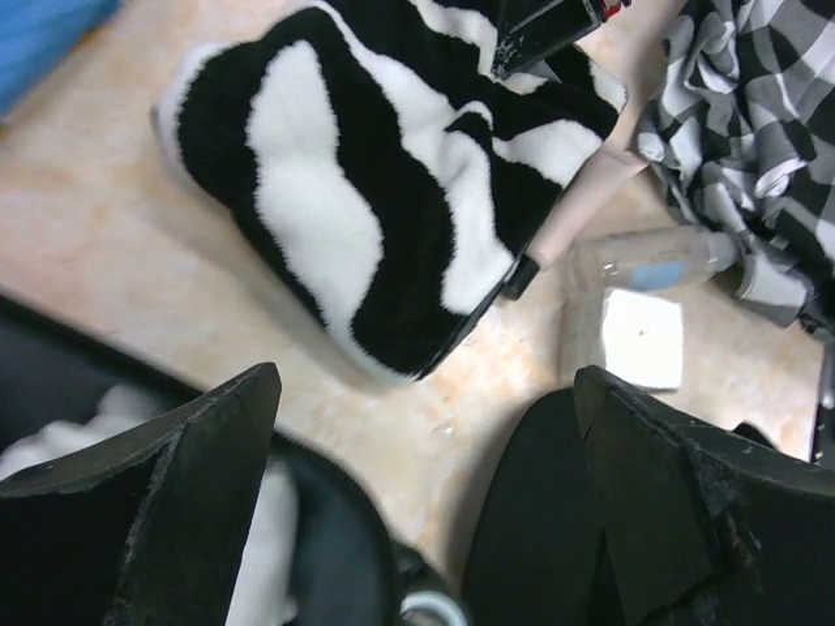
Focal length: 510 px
Q: lateral offset of the blue cloth seen at [39, 29] from the end effector's fingertips. (Unit: centimetres) Answer in JSON. Use signs: + is right.

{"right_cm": -19.5}

If the end effector travels 10 centimetres straight along where it's pointed, does it stop short of the blue cloth seen at [39, 29]? Answer in JSON.

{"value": true}

